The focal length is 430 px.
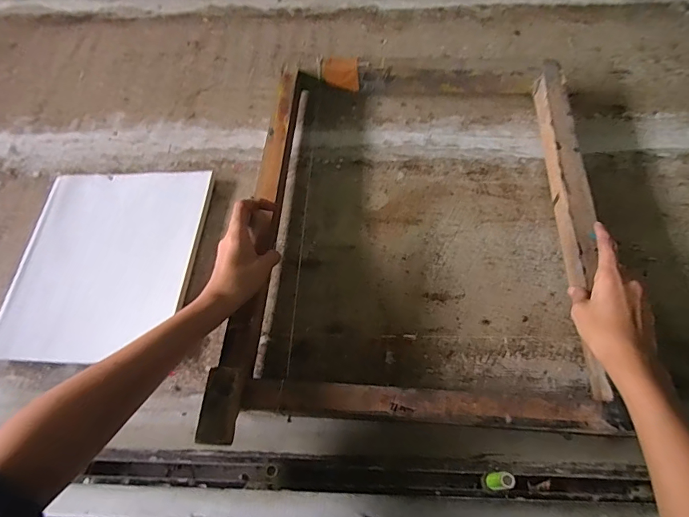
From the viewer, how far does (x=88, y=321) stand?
0.508 metres

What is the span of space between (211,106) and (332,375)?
1.505ft

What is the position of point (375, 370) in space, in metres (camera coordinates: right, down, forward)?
(0.035, 0.122, 0.470)

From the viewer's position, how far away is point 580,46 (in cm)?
69.7

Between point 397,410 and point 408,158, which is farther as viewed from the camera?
point 408,158

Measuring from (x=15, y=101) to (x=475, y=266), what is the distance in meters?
0.749

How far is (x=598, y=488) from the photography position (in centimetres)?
38.4

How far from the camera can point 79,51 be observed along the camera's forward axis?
0.756 metres

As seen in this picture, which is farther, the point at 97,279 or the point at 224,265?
the point at 97,279

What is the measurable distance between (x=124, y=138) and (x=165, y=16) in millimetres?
304

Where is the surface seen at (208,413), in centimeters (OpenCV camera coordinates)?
(-12.3, 14.1, 39.5)

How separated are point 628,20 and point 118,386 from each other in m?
0.918

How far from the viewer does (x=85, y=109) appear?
69.1 cm

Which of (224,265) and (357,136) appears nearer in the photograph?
(224,265)

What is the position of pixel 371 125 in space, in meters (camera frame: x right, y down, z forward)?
(0.041, -0.197, 0.643)

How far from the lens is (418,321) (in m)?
0.493

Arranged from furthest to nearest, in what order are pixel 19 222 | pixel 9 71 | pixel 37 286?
pixel 9 71, pixel 19 222, pixel 37 286

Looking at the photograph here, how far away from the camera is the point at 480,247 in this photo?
536mm

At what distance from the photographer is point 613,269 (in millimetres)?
402

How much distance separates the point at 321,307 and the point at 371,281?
0.224ft

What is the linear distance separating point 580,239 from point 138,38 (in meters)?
0.782

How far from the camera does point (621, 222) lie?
0.545 meters

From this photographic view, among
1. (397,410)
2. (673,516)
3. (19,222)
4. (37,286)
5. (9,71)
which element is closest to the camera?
(673,516)
